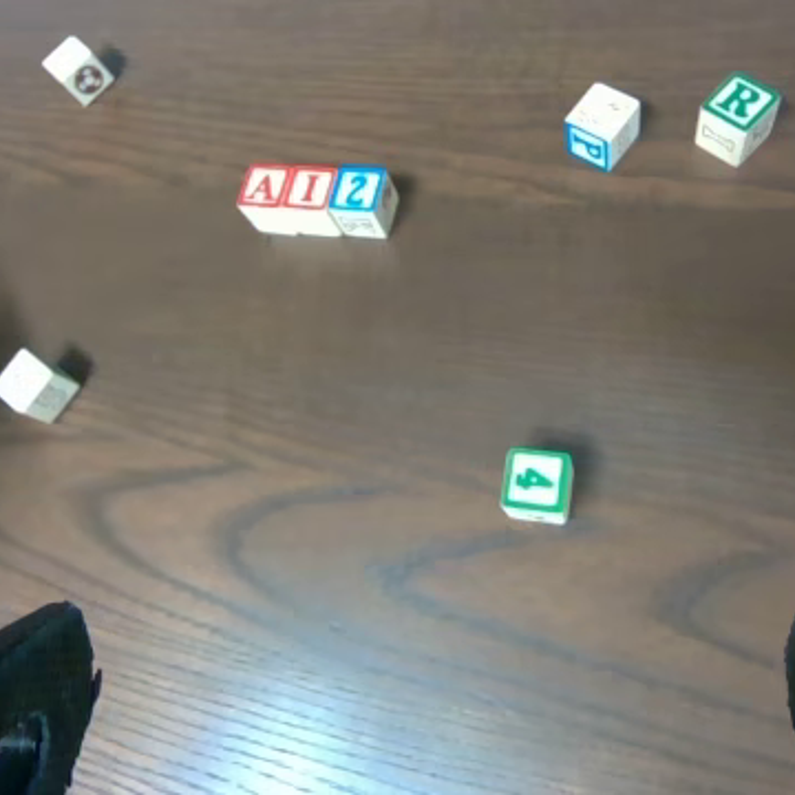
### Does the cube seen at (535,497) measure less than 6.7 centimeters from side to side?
yes

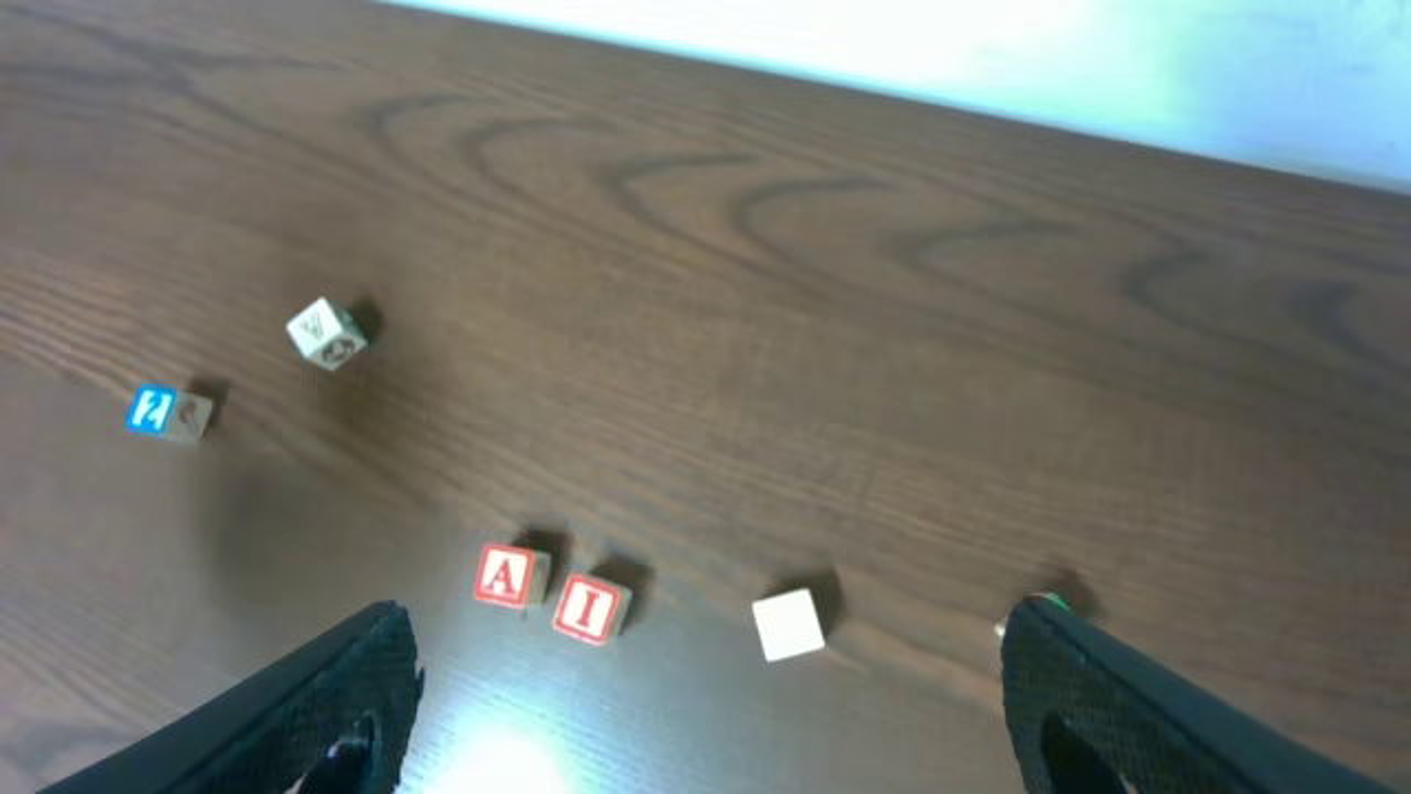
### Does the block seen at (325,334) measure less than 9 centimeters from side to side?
yes

